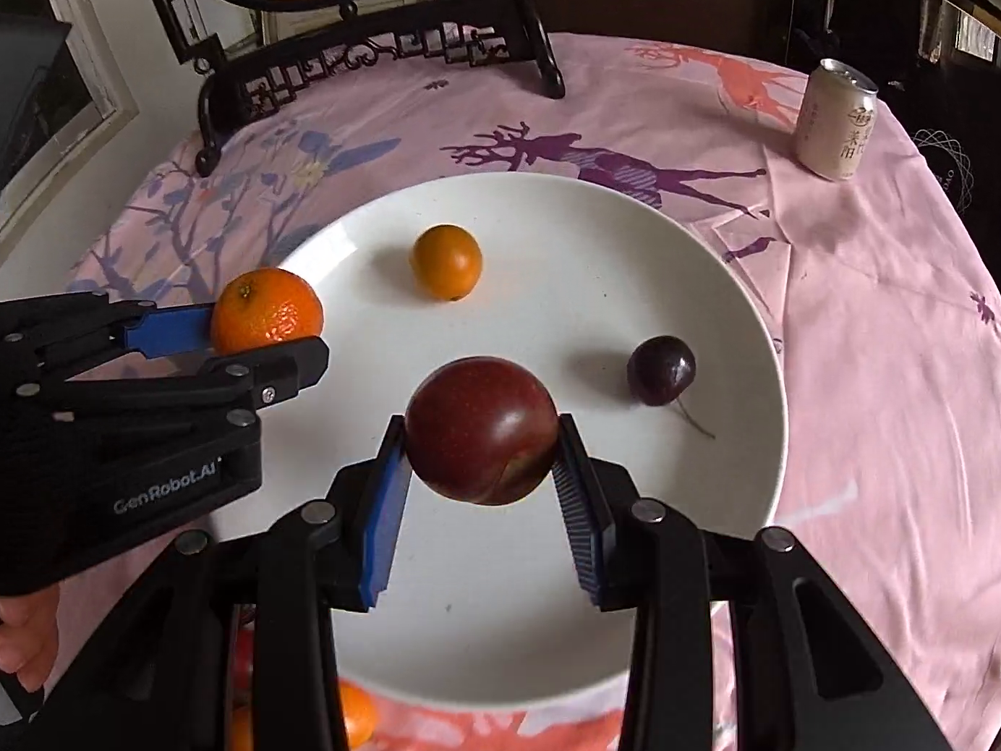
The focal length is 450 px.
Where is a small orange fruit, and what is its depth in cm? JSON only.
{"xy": [448, 262], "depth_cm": 21.0}
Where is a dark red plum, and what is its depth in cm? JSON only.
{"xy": [482, 440], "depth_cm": 9.6}
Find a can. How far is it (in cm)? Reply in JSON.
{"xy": [837, 119], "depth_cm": 23.0}
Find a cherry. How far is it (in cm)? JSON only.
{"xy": [662, 368], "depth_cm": 16.9}
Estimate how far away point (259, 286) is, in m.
0.147
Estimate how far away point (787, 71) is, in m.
0.393
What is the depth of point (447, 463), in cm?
9.7
